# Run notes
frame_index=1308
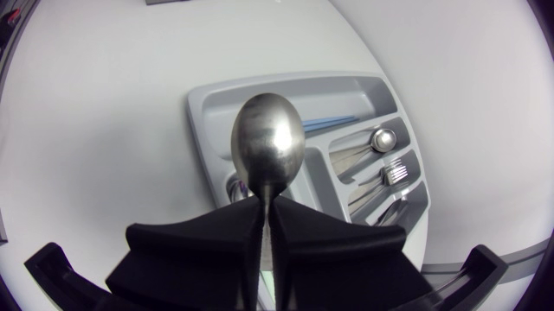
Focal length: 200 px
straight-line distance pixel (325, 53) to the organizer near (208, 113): 28.1 cm
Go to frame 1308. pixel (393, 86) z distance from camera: 48.4 cm
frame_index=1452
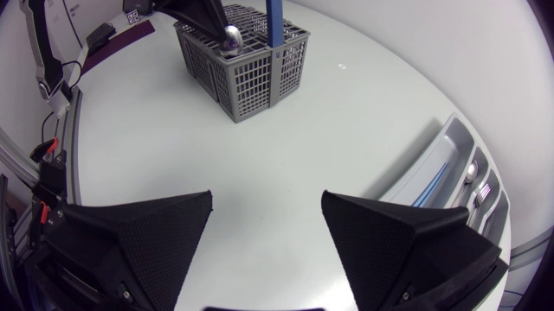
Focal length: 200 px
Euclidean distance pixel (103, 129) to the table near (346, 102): 49.5 cm
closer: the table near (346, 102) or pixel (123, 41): the table near (346, 102)
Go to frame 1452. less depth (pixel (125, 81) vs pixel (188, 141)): pixel (188, 141)
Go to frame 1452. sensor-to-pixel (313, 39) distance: 48.3 cm
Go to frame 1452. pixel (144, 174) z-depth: 25.8 cm
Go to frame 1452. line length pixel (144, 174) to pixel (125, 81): 30.5 cm
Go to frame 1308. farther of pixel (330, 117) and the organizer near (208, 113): pixel (330, 117)
